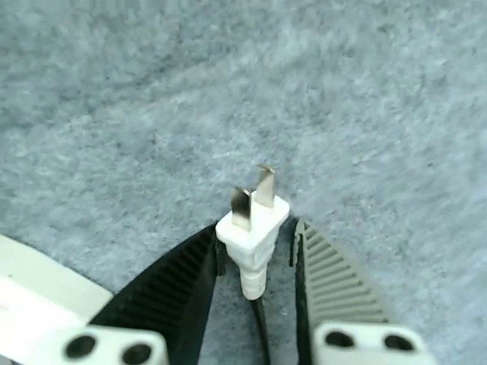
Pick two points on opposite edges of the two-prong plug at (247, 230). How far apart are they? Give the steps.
Real size ≈ 2.0 cm
Edge pixels: (219, 221), (276, 239)
Apparent size = √((276 - 219)² + (239 - 221)²) = 60 px
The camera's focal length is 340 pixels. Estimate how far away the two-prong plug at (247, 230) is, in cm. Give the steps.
Depth = focal length × real size / apparent size = 340 × 2.0 / 60 = 11.3 cm
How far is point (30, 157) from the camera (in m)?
0.102
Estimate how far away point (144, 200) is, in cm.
11.2
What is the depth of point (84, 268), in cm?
12.4
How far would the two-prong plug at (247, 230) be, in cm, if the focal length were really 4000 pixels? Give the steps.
Depth = focal length × real size / apparent size = 4000 × 2.0 / 60 = 133.3 cm
